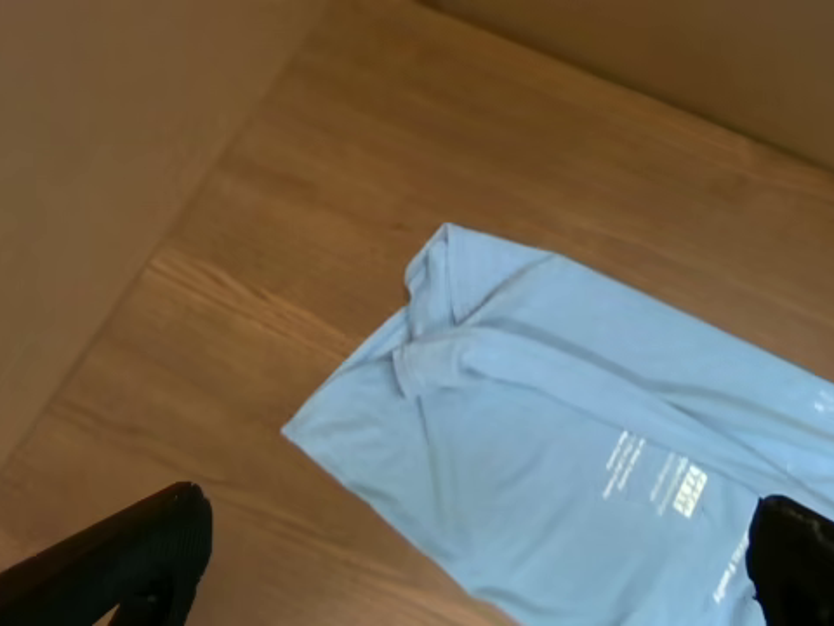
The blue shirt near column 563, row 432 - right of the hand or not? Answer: yes
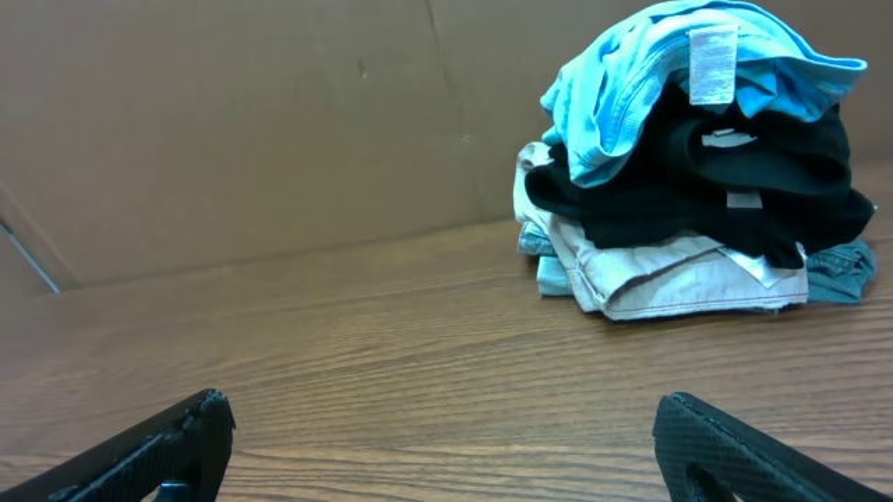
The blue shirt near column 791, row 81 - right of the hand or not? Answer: yes
